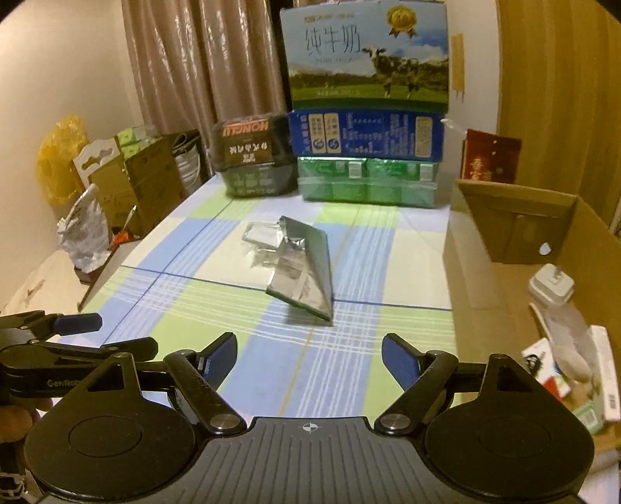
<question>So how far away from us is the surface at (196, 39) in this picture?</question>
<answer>Looks like 43.4 in.</answer>
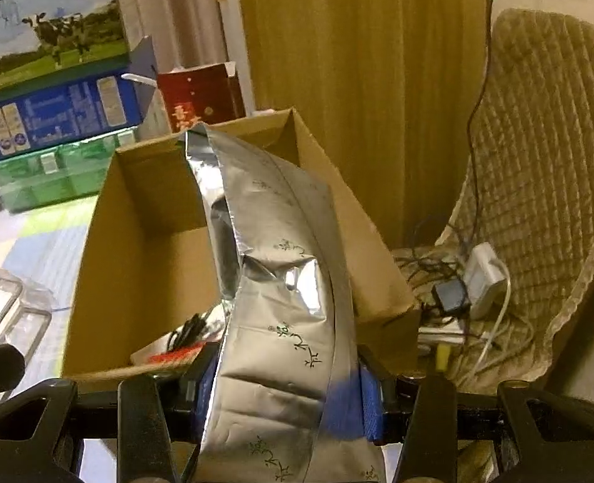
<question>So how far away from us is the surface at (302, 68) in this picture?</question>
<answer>Looks like 32.0 in.</answer>
